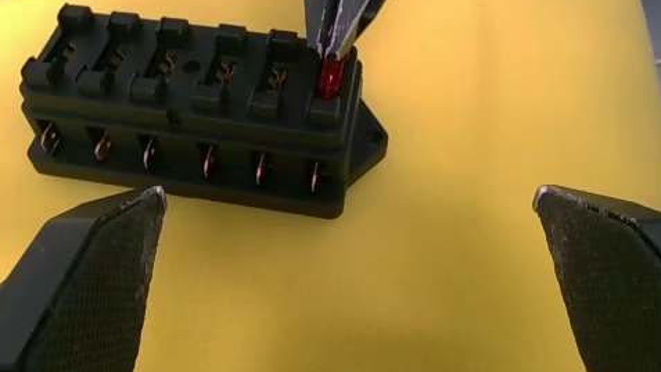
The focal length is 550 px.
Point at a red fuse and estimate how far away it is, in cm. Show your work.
Pixel: (329, 78)
Edge pixels: (326, 99), (335, 58)
Size in pixels = √((335 - 326)² + (99 - 58)²) = 42 px
Real size ≈ 1.1 cm
Distance from the camera = focal length × real size / size in pixels = 550 × 1.1 / 42 = 14.4 cm
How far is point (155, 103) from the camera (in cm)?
14.5
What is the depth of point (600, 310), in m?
0.081
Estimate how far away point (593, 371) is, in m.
0.083
